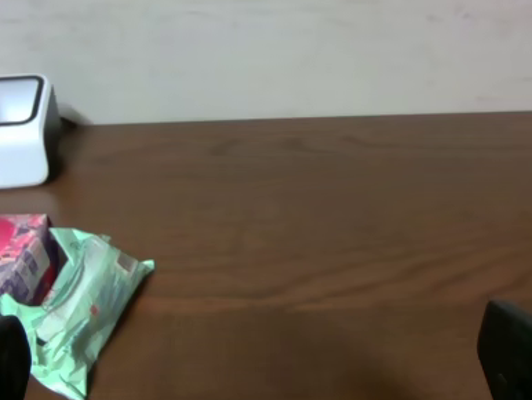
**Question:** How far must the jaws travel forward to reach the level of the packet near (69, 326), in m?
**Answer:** 0.133 meters

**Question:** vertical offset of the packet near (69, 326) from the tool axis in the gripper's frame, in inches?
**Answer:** 4.5 inches down

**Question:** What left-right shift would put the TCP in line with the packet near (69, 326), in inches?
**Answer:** 4.1 inches to the left

